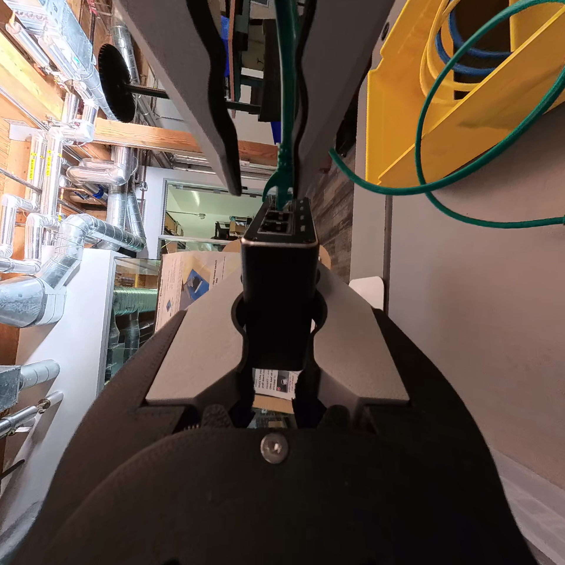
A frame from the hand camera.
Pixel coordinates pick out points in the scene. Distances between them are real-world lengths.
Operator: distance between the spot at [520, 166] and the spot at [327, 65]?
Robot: That's roughly 31.5 centimeters.
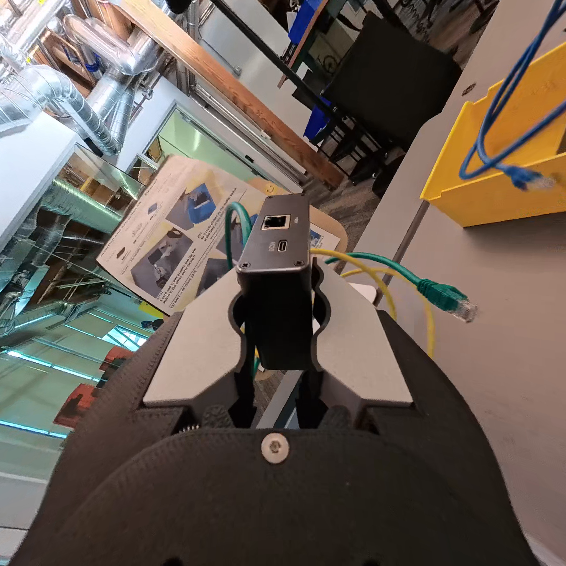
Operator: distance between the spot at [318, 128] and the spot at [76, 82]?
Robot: That's roughly 322.5 centimeters.
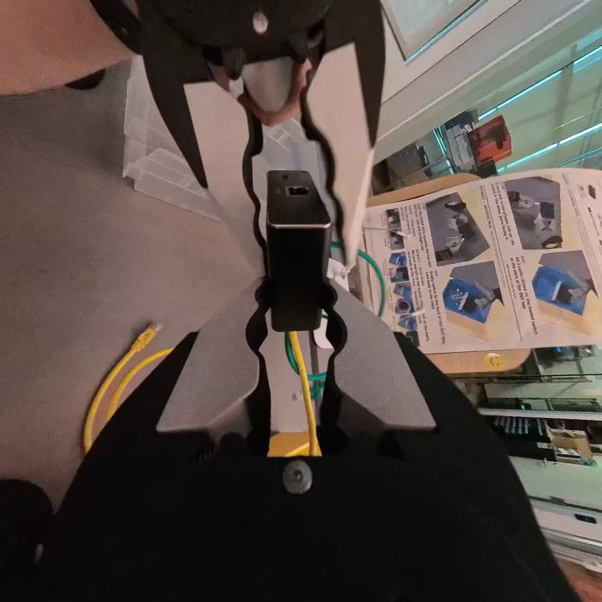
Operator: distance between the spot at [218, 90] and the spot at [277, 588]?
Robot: That's roughly 15.5 centimeters.
